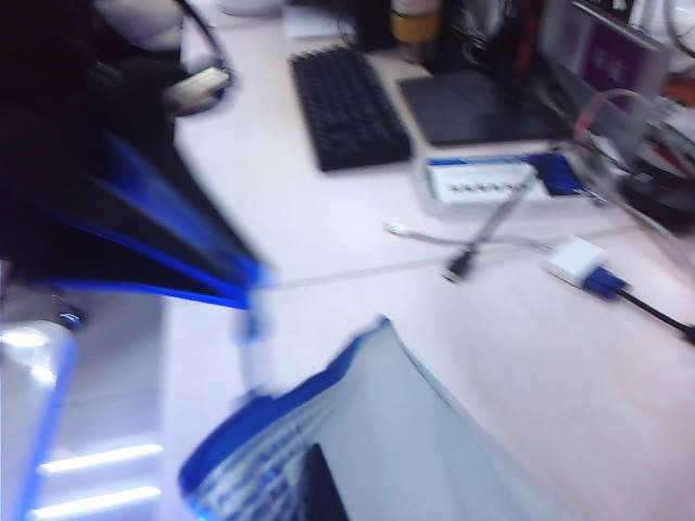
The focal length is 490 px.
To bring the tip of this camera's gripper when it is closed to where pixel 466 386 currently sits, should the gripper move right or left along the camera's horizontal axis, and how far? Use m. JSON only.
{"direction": "right", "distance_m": 0.109}

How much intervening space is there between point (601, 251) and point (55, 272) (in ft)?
1.722

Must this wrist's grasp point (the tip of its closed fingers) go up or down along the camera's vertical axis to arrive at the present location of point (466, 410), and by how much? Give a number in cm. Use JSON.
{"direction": "down", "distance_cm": 9.2}

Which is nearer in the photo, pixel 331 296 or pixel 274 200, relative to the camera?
pixel 331 296

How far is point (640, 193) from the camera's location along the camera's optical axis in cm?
59.8

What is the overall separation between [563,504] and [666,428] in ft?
0.388

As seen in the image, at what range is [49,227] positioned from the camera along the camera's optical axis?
0.169m

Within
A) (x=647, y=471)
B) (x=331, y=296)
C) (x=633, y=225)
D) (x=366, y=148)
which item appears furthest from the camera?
(x=366, y=148)

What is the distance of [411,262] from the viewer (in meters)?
0.556

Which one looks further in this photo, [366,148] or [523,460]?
[366,148]

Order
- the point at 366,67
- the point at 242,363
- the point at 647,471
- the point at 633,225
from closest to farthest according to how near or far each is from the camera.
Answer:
the point at 647,471 → the point at 242,363 → the point at 633,225 → the point at 366,67

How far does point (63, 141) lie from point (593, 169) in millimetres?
648

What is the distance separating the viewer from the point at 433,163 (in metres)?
0.662

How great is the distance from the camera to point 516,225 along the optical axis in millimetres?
597

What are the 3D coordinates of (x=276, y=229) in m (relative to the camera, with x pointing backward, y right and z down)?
(-0.603, -0.095, -0.036)

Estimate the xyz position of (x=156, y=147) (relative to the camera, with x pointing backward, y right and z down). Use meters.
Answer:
(-0.168, -0.067, -0.038)

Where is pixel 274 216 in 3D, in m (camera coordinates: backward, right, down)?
(-0.622, -0.100, -0.053)

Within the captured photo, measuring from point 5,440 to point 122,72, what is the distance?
391 millimetres

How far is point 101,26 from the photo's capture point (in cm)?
163.5

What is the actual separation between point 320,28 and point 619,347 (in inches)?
36.07

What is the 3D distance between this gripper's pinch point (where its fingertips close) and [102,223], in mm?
96

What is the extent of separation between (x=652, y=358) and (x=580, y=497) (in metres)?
0.163

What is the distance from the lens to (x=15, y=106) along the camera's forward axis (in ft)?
0.499

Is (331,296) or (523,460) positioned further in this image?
(331,296)

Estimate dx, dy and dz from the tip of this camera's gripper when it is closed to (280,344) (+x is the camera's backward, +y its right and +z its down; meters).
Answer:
(-0.380, -0.061, 0.045)

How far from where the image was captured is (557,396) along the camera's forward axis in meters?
0.428

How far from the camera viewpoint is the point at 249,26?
1129 millimetres
